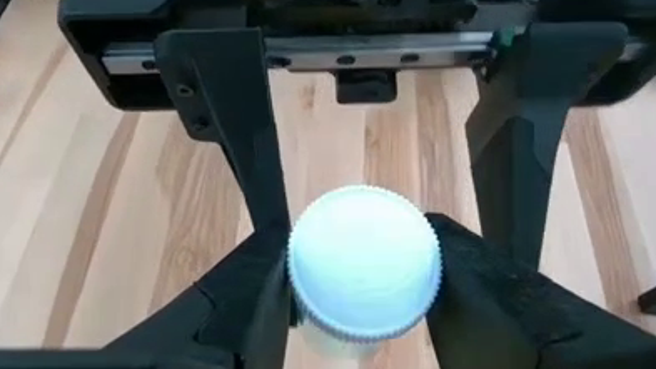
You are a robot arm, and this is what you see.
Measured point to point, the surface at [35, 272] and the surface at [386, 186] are 9.8 inches apart.
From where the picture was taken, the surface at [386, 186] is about 16.3 inches away.
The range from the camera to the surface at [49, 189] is 14.5 inches.
